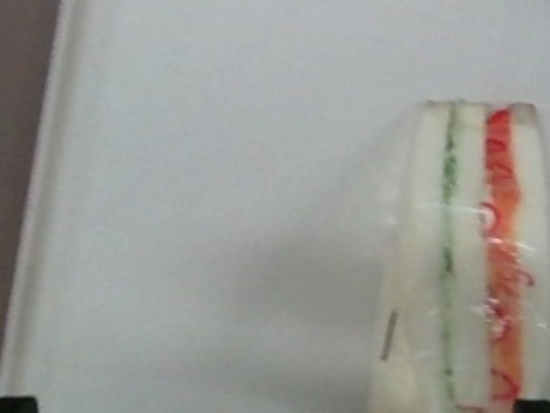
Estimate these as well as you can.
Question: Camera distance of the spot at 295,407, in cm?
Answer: The depth is 36.2 centimeters.

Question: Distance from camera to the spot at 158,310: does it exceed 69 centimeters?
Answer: no

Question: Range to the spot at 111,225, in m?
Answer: 0.360 meters.

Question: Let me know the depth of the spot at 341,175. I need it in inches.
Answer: Estimated at 13.6 inches.

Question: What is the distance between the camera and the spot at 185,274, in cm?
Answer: Looks like 35.9 centimeters.

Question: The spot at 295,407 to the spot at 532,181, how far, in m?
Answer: Somewhere around 0.144 meters.

